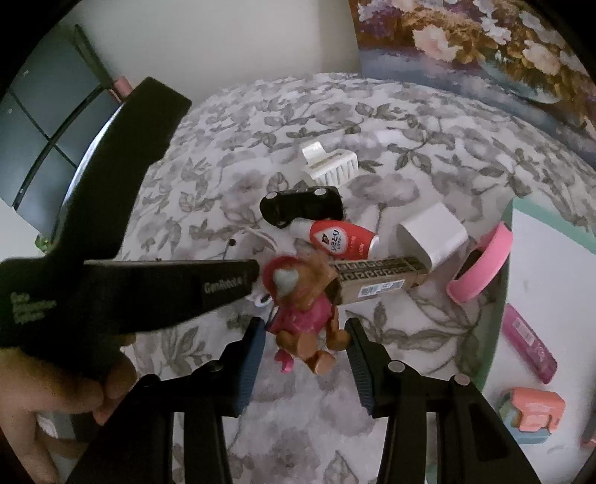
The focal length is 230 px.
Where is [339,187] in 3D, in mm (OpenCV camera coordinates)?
(36, -74, 215)

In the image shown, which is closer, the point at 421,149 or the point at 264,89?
the point at 421,149

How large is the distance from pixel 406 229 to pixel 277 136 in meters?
0.240

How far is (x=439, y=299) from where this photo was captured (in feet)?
0.476

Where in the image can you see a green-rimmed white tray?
(495,327)

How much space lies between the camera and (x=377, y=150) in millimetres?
226

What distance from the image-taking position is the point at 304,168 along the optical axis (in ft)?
0.691

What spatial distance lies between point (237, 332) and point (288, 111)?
34.6cm

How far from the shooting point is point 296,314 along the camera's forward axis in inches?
3.78

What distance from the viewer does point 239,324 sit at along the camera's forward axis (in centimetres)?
18.2

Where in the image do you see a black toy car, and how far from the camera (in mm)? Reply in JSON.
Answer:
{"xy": [302, 205], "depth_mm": 187}

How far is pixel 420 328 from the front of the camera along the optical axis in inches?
5.56

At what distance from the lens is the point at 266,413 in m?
0.143

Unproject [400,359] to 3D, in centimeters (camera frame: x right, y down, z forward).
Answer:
(6.7, 6.6, 13.7)

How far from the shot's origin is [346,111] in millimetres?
280

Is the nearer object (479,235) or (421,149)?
(479,235)

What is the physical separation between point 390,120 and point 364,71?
0.199m

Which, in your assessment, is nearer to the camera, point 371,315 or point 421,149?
point 371,315

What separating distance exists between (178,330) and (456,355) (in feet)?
0.796
